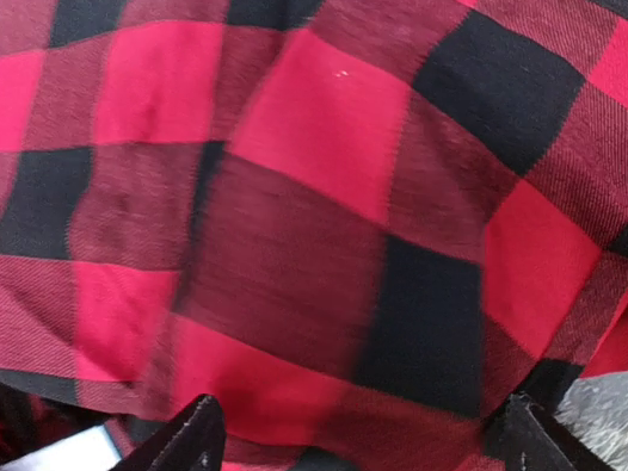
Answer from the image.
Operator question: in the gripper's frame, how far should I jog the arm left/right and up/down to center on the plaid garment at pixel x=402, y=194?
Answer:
Right: 0.009 m, then up: 0.048 m
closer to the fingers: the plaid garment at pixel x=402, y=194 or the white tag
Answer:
The plaid garment
